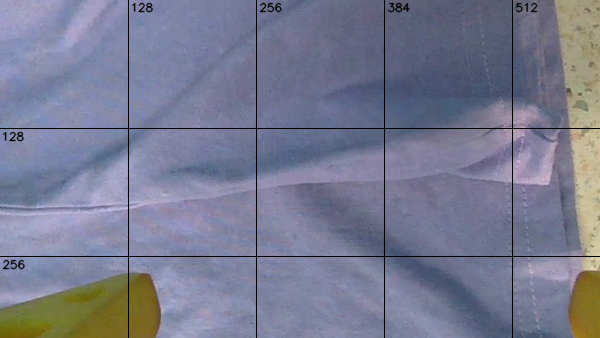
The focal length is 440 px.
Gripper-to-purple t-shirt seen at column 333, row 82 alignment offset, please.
1.2 cm to the left and 0.7 cm up.
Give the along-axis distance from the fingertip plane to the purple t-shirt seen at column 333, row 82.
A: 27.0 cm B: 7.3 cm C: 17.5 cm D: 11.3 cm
D: 11.3 cm
